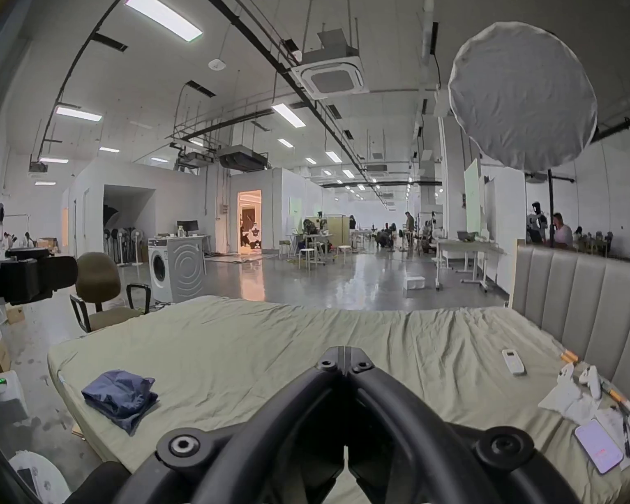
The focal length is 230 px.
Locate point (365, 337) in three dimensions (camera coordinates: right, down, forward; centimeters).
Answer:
(19.8, 34.5, 87.8)

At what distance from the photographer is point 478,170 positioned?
10.551 feet

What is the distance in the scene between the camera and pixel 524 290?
2.686 ft

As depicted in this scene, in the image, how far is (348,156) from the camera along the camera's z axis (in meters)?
7.738

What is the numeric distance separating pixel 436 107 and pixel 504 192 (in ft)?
8.245

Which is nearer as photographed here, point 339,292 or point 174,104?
point 339,292

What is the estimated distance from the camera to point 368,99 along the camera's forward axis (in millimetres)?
6215

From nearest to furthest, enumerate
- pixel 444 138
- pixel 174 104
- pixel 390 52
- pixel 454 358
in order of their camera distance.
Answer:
pixel 454 358
pixel 390 52
pixel 444 138
pixel 174 104

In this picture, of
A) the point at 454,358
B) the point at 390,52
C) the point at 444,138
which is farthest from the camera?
the point at 444,138

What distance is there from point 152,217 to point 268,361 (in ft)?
25.364

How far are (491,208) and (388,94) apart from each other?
4.964 meters

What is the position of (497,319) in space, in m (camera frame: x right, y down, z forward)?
(0.862, 0.331, 0.850)

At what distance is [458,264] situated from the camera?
15.970ft

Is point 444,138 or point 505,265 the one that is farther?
point 444,138

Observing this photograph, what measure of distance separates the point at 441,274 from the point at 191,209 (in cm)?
796.2

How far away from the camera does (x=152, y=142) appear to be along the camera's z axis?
282.37 inches

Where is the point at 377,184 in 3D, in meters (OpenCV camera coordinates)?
(2.146, -2.359, 7.711)

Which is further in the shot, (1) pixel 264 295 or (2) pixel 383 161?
(2) pixel 383 161

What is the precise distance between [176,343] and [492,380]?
112.2 cm

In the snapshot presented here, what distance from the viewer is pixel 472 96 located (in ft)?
2.824

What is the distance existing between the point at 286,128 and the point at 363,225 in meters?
4.400

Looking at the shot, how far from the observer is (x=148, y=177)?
610.9cm

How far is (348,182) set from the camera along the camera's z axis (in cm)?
797.6
